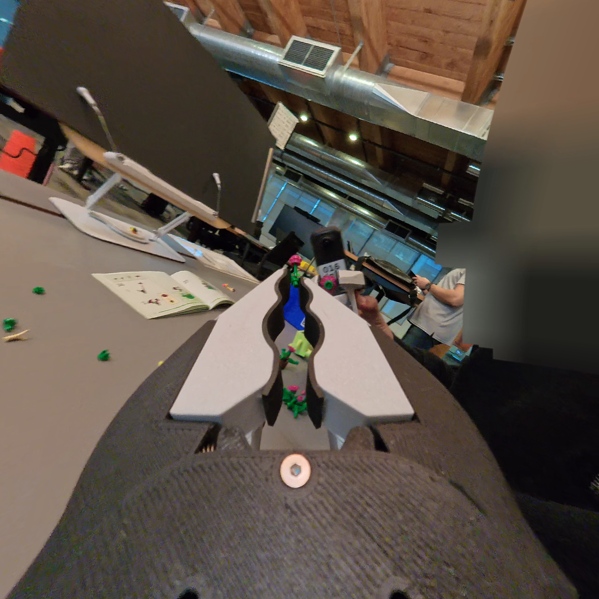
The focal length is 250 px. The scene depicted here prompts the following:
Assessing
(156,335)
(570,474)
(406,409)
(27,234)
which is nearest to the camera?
(406,409)

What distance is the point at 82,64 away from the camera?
1.179ft

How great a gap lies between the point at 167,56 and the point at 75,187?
3990 mm

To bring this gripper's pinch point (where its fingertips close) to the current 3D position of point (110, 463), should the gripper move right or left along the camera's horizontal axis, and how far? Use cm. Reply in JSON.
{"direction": "left", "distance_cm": 4.1}

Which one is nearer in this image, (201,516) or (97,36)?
(201,516)

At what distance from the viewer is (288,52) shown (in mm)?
2893

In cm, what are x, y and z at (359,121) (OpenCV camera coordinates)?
(102.1, -300.6, 425.2)

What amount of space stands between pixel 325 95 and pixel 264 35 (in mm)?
2095

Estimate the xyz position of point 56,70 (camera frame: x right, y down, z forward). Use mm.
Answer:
(-328, -309, 339)

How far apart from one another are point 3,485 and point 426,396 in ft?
0.629

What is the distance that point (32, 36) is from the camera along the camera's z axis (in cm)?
31.8

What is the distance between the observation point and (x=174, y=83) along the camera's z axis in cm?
46.2

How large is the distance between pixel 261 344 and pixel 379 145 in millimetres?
5050

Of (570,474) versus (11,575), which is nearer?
(11,575)

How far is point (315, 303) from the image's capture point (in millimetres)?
107

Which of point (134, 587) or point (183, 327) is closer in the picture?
point (134, 587)

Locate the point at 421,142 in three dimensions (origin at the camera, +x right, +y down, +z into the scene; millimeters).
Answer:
(1867, -2396, 3841)

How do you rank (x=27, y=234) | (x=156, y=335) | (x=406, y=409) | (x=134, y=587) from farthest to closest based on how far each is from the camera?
(x=27, y=234) → (x=156, y=335) → (x=406, y=409) → (x=134, y=587)

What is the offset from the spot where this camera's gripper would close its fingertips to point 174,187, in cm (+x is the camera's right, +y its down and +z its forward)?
(-23.6, -19.7, 32.2)

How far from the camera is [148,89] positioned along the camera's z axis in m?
0.431

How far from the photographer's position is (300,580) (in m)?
0.038

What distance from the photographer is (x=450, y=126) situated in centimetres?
236.7

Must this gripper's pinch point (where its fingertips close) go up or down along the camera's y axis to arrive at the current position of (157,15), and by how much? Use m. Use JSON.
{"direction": "up", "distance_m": 0.466}

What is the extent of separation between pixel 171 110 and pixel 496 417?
2.203 ft

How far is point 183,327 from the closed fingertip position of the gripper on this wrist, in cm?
25.2

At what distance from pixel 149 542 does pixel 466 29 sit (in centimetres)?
381.4

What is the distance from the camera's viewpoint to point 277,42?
3783mm
